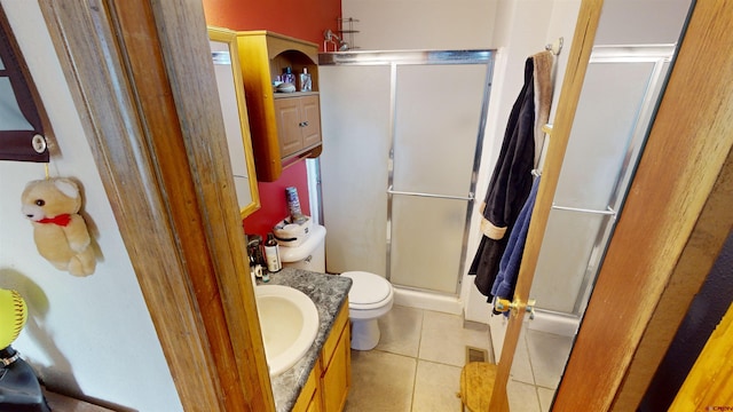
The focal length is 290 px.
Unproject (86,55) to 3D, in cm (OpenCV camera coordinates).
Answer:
(-30, -16, 32)

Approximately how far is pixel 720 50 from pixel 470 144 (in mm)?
1755

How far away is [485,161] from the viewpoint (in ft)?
6.45

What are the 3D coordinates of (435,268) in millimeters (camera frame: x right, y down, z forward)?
(573, 516, 2434)

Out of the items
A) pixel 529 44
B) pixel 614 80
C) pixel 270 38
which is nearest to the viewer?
pixel 614 80

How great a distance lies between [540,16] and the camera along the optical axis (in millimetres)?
1479

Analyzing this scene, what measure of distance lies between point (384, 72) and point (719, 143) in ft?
6.33

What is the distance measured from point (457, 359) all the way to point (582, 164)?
169cm

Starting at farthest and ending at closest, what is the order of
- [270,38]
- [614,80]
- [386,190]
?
[386,190]
[270,38]
[614,80]

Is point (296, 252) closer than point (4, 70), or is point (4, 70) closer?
point (4, 70)

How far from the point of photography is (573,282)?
0.79 m

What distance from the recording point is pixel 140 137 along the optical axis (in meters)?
0.34

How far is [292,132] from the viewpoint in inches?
57.3

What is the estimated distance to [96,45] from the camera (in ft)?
1.01

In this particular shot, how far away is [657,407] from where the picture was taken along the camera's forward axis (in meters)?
0.50

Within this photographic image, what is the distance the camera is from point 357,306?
6.28 feet

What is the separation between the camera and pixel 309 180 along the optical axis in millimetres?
2355

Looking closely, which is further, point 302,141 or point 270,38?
point 302,141

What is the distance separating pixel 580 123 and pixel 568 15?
2.63 feet

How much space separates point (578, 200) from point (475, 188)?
4.21 ft

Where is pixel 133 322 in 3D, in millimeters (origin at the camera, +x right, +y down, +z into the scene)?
(-398, 198, 502)

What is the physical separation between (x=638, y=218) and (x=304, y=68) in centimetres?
165

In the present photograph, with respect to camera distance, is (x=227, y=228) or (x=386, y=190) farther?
(x=386, y=190)
